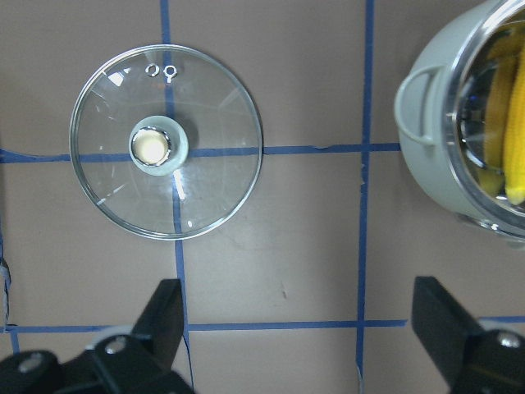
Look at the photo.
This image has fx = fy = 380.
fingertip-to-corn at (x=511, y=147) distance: 34.3 cm
